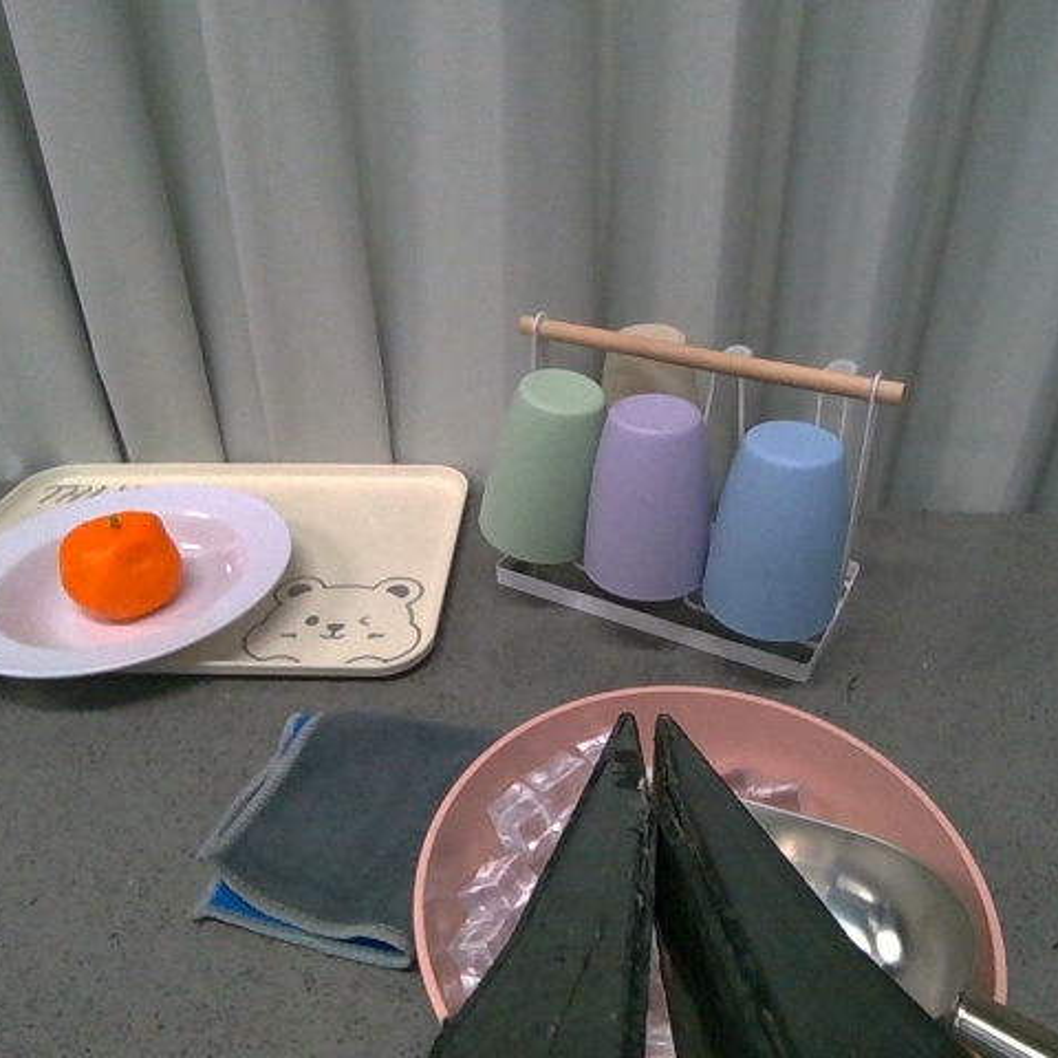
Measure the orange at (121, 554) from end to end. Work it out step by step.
Real span ≈ 7.3 cm
Endpoints: (121, 512), (121, 620)
Span in the image = 620 - 512 = 108 px
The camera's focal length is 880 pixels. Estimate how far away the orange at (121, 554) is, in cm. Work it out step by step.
Distance = focal length × real span / span in the image = 880 × 7.3 / 108 = 59.5 cm
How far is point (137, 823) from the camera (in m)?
0.45
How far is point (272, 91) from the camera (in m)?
0.59
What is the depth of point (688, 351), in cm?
57.7
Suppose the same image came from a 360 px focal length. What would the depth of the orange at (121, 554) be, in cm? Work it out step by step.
Distance = focal length × real span / span in the image = 360 × 7.3 / 108 = 24.3 cm
